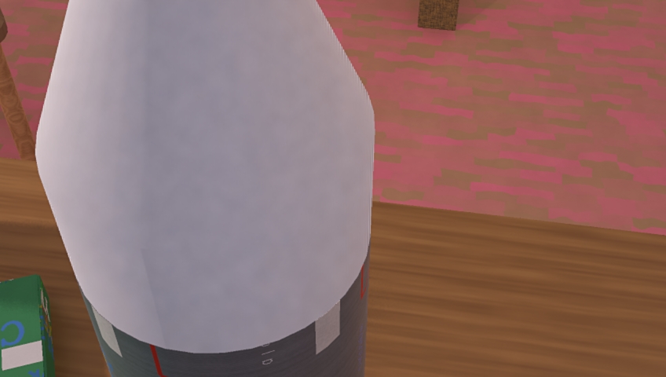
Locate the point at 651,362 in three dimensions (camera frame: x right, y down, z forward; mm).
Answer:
(135, 74, 367)

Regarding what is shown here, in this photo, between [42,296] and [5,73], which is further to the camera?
[5,73]

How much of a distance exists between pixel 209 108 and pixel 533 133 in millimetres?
1571

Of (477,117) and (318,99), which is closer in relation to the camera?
(318,99)

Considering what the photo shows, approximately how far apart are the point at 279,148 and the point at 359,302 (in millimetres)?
68

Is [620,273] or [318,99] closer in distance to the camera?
[318,99]

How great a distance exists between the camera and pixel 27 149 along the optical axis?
50.89 inches

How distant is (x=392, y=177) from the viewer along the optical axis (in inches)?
62.69

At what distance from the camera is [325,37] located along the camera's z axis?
6.91 inches

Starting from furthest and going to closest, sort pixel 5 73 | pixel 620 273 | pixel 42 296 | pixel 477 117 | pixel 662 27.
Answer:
pixel 662 27, pixel 477 117, pixel 5 73, pixel 620 273, pixel 42 296

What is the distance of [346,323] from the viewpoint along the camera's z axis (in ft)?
0.710

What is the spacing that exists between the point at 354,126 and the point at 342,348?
67mm

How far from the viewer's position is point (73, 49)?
164 millimetres

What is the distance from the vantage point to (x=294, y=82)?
0.165 meters

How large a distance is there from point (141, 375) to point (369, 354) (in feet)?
0.565

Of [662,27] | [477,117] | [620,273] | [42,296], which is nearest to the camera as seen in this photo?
[42,296]

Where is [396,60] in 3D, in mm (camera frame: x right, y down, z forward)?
(134, -271, 1829)

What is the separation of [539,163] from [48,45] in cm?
106.7

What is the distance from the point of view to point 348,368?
0.234 m

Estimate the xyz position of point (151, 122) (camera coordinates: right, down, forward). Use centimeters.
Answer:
(-3.3, -1.2, 15.9)

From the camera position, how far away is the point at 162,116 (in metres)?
0.158

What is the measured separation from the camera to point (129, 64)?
156mm

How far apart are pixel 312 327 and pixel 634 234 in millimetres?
261
